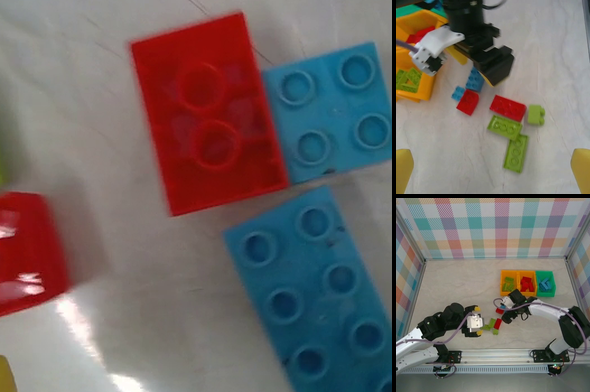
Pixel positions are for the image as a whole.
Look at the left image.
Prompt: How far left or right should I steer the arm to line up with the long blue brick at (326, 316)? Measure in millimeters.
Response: right 25 mm

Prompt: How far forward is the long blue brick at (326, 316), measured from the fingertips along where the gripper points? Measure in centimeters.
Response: 2.5 cm

